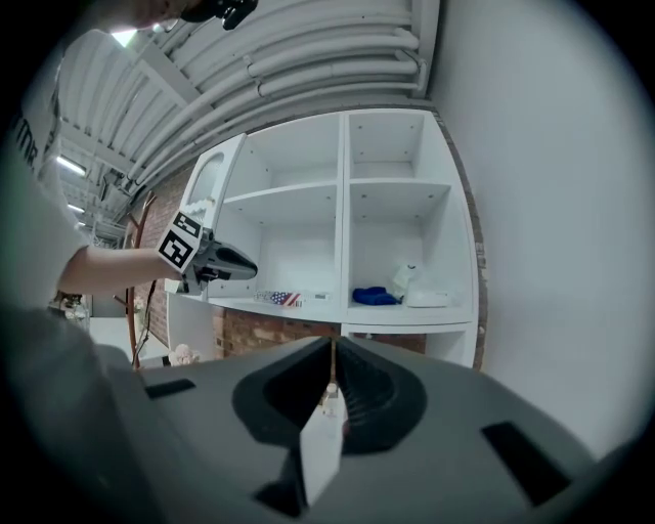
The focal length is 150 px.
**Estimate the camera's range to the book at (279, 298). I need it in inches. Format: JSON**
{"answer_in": 16.1}

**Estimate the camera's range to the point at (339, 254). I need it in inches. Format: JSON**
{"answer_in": 12.9}

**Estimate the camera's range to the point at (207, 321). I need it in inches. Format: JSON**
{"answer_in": 24.1}

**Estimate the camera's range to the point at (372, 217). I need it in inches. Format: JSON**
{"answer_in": 20.6}

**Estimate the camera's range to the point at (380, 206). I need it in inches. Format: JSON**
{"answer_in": 17.4}

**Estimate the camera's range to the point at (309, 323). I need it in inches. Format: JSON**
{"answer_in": 24.3}

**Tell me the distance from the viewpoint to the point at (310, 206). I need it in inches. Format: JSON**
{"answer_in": 18.4}

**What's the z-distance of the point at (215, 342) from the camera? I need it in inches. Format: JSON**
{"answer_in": 27.2}

